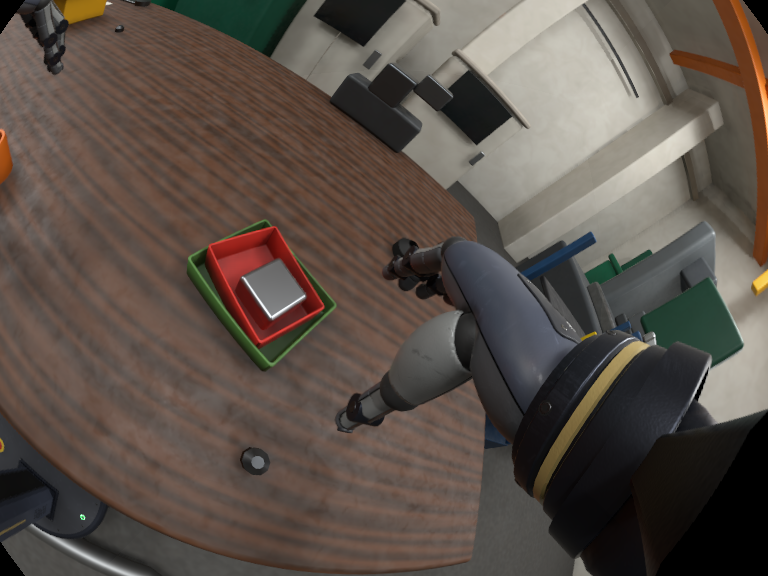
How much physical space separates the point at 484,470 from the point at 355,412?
7.531 ft

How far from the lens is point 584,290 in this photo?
207.4 centimetres

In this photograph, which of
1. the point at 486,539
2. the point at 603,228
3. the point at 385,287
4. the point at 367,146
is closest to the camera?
the point at 385,287

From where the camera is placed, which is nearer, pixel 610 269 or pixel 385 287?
pixel 385 287

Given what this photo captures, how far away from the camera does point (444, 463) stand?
1.800 ft

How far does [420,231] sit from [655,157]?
177.27 inches

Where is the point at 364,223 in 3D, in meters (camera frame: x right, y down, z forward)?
(-0.055, -0.180, 0.760)

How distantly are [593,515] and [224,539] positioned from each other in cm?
46.1

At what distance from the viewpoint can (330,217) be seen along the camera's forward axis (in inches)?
26.86

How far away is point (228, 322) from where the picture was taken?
0.377 meters

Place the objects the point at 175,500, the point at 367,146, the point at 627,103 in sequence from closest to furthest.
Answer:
the point at 175,500
the point at 367,146
the point at 627,103

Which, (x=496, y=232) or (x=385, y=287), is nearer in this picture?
(x=385, y=287)

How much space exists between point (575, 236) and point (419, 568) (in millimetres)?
6004

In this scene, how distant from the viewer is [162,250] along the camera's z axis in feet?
1.215

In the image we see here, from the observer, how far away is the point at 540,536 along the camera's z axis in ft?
5.880

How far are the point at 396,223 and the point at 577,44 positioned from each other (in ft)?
15.002

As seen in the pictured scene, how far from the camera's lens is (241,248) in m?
0.458

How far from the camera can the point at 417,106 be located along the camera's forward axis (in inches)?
94.99

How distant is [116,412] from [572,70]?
5.228 meters

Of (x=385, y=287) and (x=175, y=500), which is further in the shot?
(x=385, y=287)

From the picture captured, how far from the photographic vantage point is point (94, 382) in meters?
0.218

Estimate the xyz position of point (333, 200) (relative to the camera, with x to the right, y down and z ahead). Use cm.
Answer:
(-13.7, -23.8, 72.1)

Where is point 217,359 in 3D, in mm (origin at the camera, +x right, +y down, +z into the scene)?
(-260, 111, 369)
